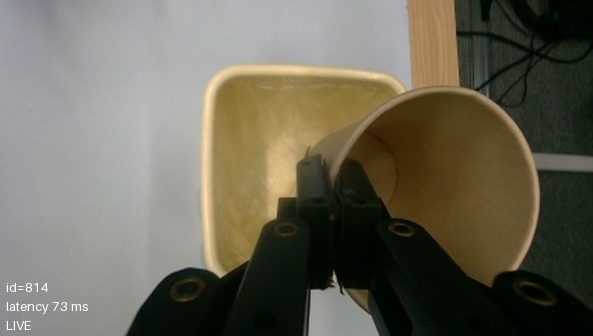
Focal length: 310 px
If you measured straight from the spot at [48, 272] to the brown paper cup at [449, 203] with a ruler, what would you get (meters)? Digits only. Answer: 0.368
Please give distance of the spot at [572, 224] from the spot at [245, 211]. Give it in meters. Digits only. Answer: 1.564
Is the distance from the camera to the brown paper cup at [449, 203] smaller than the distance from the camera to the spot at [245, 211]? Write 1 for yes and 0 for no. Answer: 1
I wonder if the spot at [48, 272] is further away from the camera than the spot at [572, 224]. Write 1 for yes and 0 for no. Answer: 0
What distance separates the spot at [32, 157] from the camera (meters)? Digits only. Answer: 0.304
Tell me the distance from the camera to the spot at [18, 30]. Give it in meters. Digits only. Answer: 0.307
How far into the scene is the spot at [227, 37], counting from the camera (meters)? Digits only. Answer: 0.357
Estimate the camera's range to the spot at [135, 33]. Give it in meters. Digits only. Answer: 0.333
